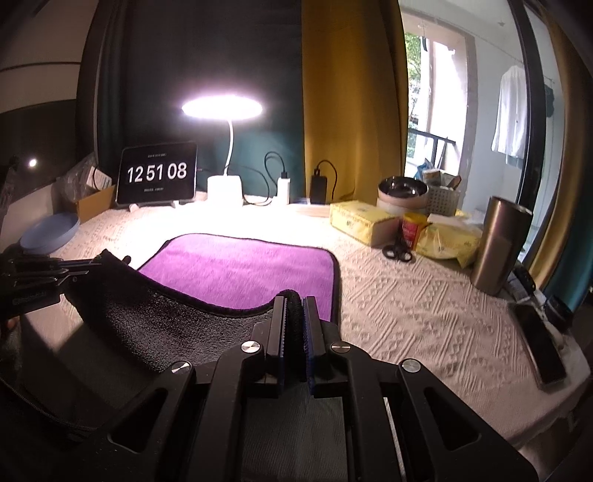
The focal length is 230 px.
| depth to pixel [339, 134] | 524 mm. |
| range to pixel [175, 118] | 541 mm. |
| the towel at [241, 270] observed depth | 325 mm. |
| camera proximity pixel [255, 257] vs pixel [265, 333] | Pixel [265, 333]. |
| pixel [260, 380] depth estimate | 65 mm. |
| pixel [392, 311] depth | 259 mm. |
